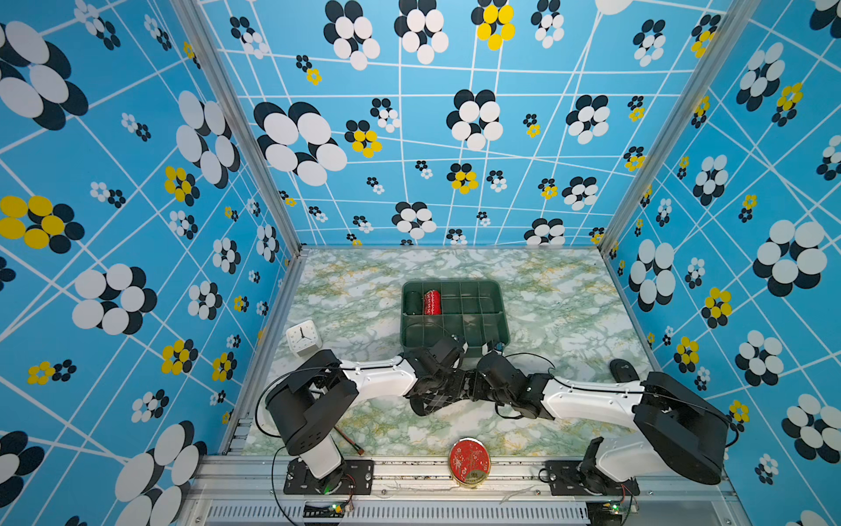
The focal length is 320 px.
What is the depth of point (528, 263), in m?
1.180
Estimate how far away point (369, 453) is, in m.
0.788
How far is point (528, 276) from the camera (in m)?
1.137
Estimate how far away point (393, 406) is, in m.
0.858
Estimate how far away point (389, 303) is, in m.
1.070
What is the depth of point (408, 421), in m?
0.837
